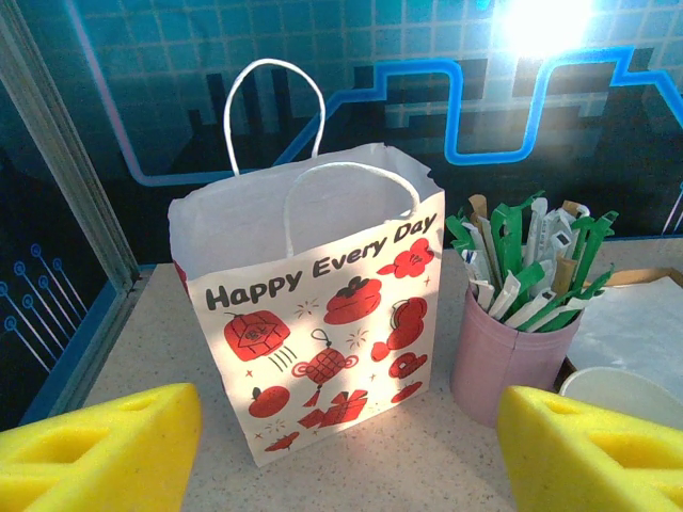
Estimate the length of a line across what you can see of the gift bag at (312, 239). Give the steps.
Actual size ≈ 20.3 cm
Endpoints: (187, 293), (438, 187)
Apparent size = √((438 - 187)² + (293 - 187)²) = 272 px
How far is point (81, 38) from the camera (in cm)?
51.6
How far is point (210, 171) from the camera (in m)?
0.628
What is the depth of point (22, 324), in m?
0.511
